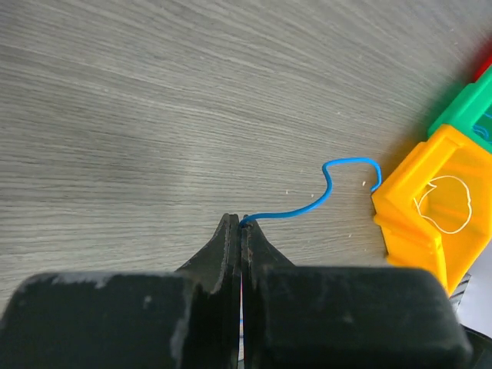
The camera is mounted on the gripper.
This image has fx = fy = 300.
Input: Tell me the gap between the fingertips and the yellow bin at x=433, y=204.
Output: approximately 15.2 in
